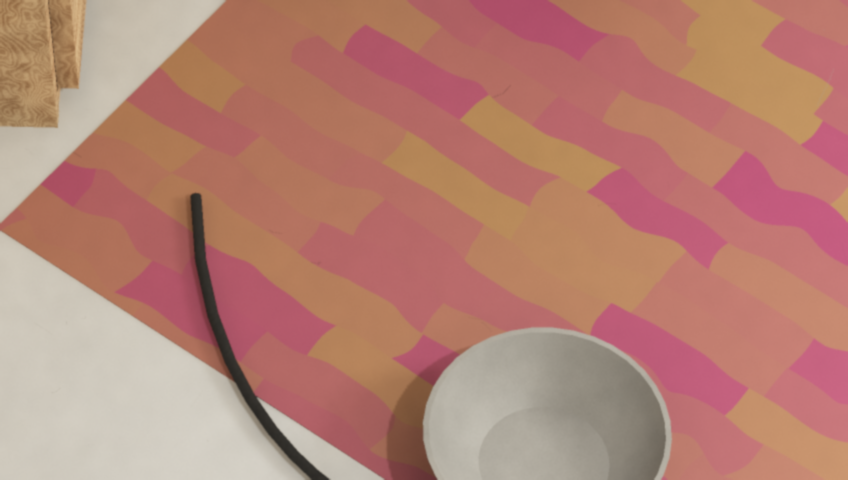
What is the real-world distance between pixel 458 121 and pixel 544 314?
0.460ft

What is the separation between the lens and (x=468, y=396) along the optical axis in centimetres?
174.4

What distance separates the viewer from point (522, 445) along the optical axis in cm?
174.4

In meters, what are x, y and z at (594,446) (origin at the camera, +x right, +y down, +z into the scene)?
(0.091, 0.110, 1.745)

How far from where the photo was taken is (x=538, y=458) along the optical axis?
174.0 centimetres

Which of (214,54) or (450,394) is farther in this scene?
(214,54)

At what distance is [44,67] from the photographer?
1.82m

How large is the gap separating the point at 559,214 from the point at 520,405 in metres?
0.13

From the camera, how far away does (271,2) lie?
1921 mm

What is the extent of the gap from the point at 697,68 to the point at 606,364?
23.4cm

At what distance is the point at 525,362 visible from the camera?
5.759 ft

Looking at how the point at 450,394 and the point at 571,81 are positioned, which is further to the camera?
the point at 571,81

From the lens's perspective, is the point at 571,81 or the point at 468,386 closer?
the point at 468,386

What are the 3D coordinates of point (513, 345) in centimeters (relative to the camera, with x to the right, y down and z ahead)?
(4.8, 5.6, 175.0)

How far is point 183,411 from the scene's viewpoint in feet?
5.76

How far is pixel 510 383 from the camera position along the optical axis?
175.6 cm

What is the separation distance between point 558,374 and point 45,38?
1.104ft

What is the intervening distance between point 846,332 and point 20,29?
481 millimetres

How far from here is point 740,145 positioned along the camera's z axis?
6.133 ft

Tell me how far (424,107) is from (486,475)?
25.0cm

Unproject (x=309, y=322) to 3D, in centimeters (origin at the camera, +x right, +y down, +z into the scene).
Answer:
(-6.3, 4.5, 179.1)
